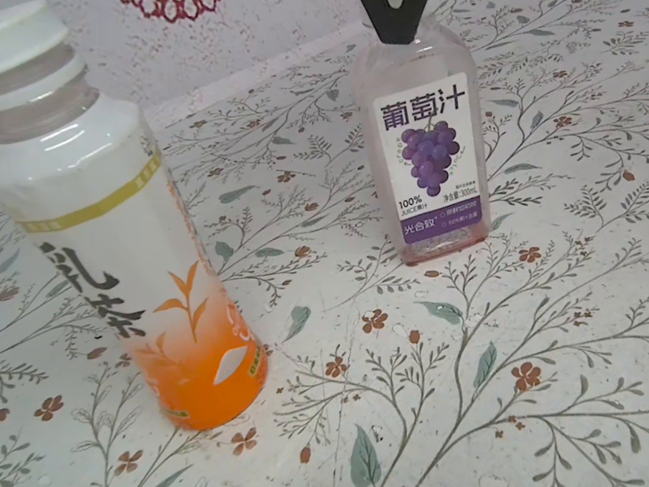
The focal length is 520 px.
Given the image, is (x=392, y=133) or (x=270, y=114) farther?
(x=270, y=114)

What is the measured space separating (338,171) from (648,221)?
0.812 ft

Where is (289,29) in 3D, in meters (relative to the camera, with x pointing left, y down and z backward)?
(0.038, -0.265, -0.722)

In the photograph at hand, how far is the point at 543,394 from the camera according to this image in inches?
9.25

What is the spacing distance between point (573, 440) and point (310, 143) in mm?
357

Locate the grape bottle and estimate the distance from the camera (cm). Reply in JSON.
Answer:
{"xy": [432, 154], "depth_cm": 28.6}

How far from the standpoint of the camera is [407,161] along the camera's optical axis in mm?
288

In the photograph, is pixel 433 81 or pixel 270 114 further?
pixel 270 114

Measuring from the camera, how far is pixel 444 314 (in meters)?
0.29

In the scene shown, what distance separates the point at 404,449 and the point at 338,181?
0.24 m

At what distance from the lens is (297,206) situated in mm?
427

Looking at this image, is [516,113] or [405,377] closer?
[405,377]

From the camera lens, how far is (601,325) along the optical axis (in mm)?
251

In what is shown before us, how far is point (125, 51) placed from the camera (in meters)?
0.64

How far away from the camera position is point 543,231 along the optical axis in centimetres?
31.9

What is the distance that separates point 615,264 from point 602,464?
0.398 feet

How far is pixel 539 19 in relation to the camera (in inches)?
22.82

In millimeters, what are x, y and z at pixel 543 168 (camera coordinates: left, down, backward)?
(-165, -53, -368)
